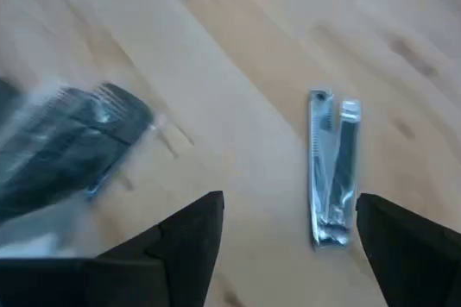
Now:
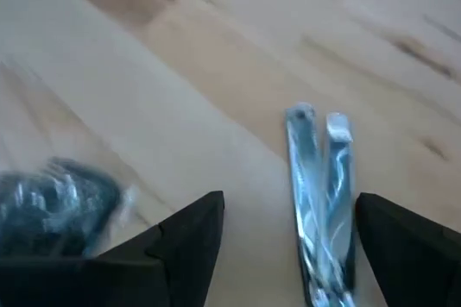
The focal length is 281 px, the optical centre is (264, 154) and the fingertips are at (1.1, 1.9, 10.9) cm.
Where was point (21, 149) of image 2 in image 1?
[80, 71]
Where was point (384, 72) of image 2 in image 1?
[378, 64]
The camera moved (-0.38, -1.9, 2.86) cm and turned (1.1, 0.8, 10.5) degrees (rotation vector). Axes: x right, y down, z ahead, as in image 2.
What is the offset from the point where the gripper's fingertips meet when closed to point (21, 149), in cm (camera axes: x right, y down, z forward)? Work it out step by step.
Match in image 1: (80, 71)
Lens distortion: small
Without the rotation = (80, 71) rotated by (-1.1, -0.8, -10.5) degrees = (64, 111)
Shift in x = 64 - 21 = 43 px
Pixels from centre = 64 - 264 = -200 px
Depth = (focal length * move right - pixels from centre * move ahead) / shift = (281 * (-0.38) - (-200) * 2.86) / 43 = (-106.78 - (-572)) / 43 = 465.22 / 43 = 10.8 cm
Right of the camera: about -9.5 cm
Down from the camera: about -0.2 cm
Offset = (right, down, depth) - fingertips = (-9.5, -0.2, 10.8) - (1.1, 1.9, 10.9) = (-10.6, -2.1, -0.1) cm
Is that point where the fingertips would close? no
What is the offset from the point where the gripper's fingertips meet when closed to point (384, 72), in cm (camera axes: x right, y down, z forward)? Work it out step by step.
Match in image 1: (378, 64)
Lens distortion: small
Without the rotation = (378, 64) rotated by (-1.1, -0.8, -10.5) degrees = (355, 52)
Shift in x = 355 - 384 = -29 px
Pixels from centre = 355 - 264 = 91 px
Depth = (focal length * move right - pixels from centre * move ahead) / shift = (281 * (-0.38) - 91 * 2.86) / (-29) = (-106.78 - 260.26) / (-29) = -367.04 / (-29) = 12.7 cm
Right of the camera = (x - centre x) * depth / focal length = (384 - 264) * 12.7 / 281 = 5.4 cm
Down from the camera = (y - centre y) * depth / focal length = (72 - 154) * 12.7 / 281 = -3.7 cm
Offset = (right, down, depth) - fingertips = (5.4, -3.7, 12.7) - (1.1, 1.9, 10.9) = (4.3, -5.6, 1.8) cm
Is that point where the fingertips would close? no
